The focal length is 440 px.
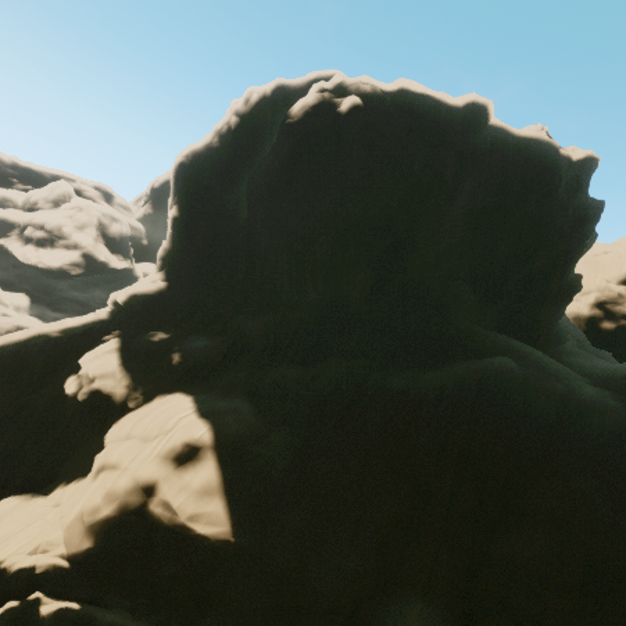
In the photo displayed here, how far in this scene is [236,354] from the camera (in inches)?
1287

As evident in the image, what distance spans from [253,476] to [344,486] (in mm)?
5080

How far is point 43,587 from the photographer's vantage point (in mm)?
21894

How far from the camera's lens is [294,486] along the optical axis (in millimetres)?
24634

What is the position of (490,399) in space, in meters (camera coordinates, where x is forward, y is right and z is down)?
(26.99, 10.83, 5.08)

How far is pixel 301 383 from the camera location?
29.8 m

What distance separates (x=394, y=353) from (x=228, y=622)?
59.7 ft

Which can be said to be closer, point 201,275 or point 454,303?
point 454,303

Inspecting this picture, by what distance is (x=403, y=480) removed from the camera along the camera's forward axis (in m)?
26.3

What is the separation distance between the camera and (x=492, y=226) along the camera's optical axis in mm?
33788

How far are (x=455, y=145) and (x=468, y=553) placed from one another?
1060 inches

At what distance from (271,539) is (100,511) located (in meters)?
8.33

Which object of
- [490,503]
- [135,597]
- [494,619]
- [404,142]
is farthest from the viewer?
[404,142]

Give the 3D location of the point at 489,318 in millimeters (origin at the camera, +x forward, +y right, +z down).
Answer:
(35130, 14199, 290)

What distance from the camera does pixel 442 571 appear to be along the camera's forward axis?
23.5 m

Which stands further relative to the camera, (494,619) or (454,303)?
(454,303)

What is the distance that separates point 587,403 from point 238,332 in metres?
23.0

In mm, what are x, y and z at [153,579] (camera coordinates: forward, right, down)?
(22448, -7410, 12340)

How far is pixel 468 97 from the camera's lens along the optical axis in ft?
101

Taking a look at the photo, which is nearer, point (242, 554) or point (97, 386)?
point (242, 554)

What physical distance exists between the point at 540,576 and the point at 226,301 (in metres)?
25.1

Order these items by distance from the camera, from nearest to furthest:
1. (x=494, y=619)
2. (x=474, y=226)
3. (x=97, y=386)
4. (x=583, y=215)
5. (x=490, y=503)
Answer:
1. (x=494, y=619)
2. (x=490, y=503)
3. (x=97, y=386)
4. (x=474, y=226)
5. (x=583, y=215)

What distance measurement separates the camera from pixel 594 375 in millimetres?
30868
